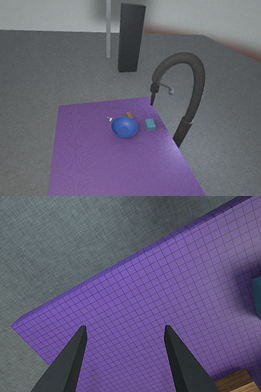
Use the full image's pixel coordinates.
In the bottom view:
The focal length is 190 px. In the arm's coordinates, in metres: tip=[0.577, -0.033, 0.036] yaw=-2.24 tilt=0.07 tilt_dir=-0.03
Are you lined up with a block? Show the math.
Block: at (237, 382)
Going straight down, the gripper lands at: (128, 298)
Offset right in the picture ≈ 0.162 m
Offset up in the picture ≈ -0.126 m
Picture right, in the arm's axes = (cos(yaw), sin(yaw)) = (cos(-2.24), sin(-2.24)) = (-0.620, -0.784)
Picture up, in the arm's axes = (-sin(yaw), cos(yaw)) = (0.784, -0.620)
Move = offset right × picture right + offset up × picture up = 0.162 × (-0.620, -0.784) + (-0.126) × (0.784, -0.620) = (-0.199, -0.049) m
New position = tip + move = (0.577, -0.033) + (-0.199, -0.049) = (0.378, -0.082) m
Distance to move = √((-0.199)² + (-0.049)²) = 0.205 m
Lined up (within 0.02 m)? 0.205 ≥ 0.02, so no
